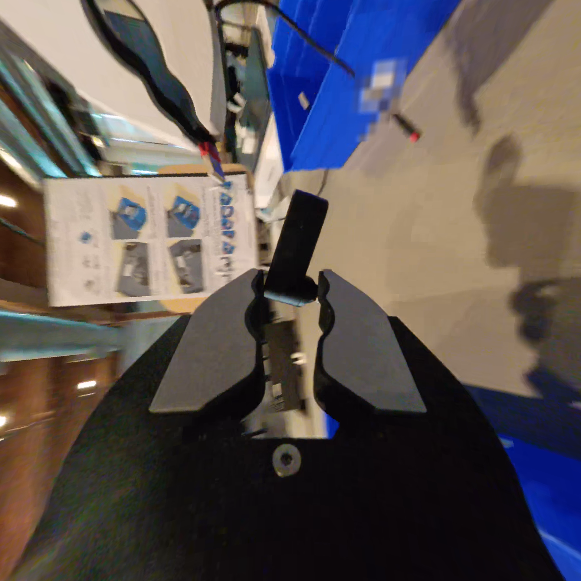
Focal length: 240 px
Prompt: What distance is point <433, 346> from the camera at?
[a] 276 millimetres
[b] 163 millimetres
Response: [a]

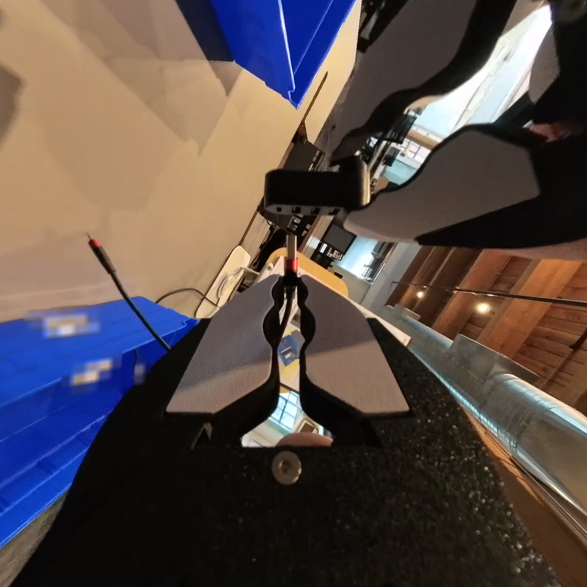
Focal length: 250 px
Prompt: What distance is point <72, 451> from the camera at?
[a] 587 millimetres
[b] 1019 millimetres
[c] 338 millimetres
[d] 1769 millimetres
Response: [c]

